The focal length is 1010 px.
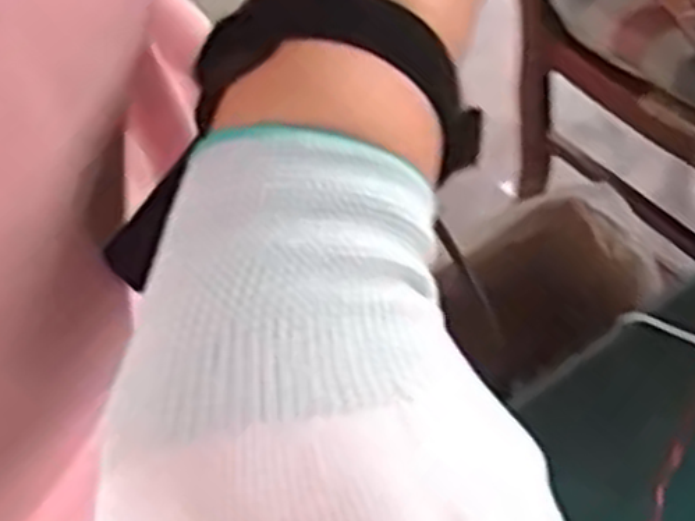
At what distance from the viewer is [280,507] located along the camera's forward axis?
7.54 inches

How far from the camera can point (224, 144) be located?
0.815ft

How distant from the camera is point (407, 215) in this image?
25.0cm

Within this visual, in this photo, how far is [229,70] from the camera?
0.273 metres

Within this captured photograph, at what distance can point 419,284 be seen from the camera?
24.3 centimetres

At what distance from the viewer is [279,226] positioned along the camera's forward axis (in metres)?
0.233

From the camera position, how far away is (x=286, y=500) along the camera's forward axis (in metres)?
0.192

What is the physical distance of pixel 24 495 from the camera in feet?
0.999

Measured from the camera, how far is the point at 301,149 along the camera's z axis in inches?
9.69
